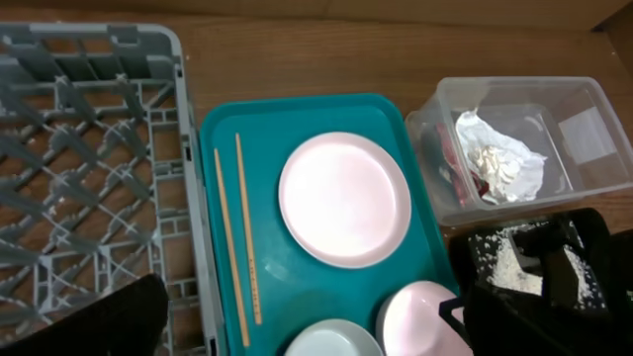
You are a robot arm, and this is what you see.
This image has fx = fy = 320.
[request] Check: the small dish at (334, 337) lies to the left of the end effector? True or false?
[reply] false
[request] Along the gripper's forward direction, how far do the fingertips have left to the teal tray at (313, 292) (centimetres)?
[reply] about 22.4 cm
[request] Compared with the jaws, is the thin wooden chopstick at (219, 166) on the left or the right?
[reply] left
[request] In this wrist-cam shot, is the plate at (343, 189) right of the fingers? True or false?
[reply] true
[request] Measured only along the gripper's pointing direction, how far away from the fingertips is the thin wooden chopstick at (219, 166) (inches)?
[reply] about 12.0 in
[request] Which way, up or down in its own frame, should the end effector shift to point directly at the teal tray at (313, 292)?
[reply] down
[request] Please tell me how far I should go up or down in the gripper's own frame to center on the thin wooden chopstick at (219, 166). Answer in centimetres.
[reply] 9.4 cm down
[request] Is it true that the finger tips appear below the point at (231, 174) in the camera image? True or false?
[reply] true
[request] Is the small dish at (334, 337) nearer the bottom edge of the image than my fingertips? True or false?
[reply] true
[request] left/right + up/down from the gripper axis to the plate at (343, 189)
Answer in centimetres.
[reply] 3.7 cm right / 13.9 cm down
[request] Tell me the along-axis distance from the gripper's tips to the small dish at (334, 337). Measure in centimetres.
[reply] about 18.6 cm
